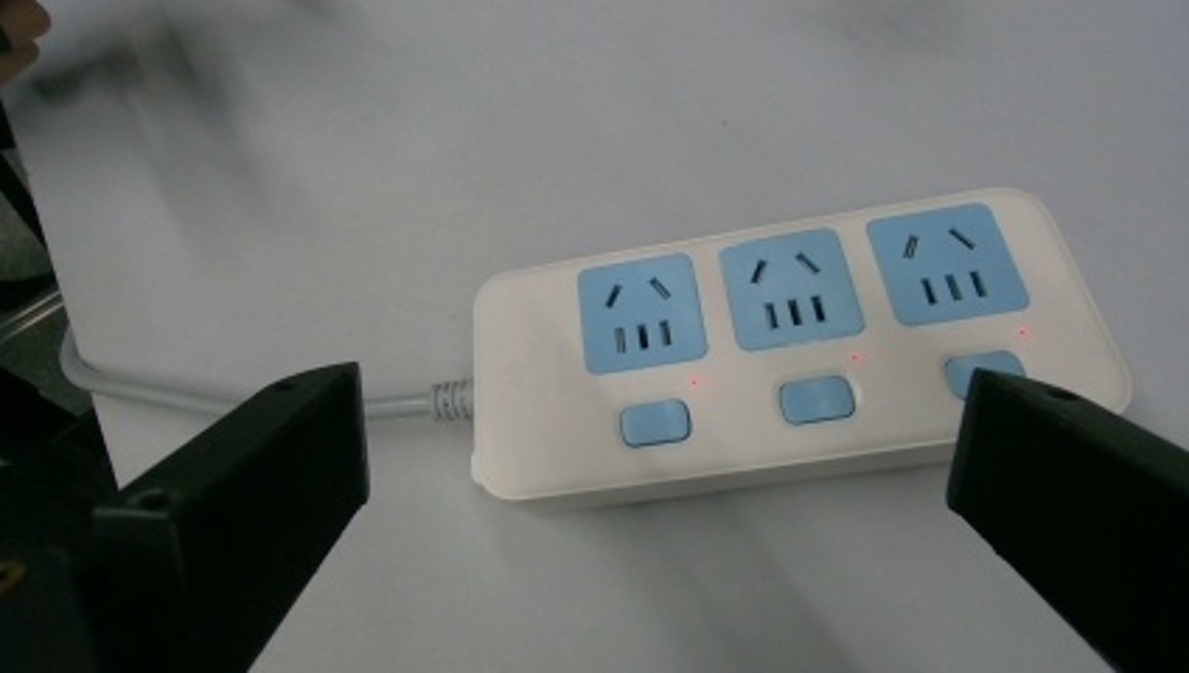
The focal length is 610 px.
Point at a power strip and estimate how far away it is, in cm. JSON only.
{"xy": [758, 357], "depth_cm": 16.4}
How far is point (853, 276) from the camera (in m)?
0.168
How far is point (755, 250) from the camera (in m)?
0.177
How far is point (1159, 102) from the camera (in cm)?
20.4
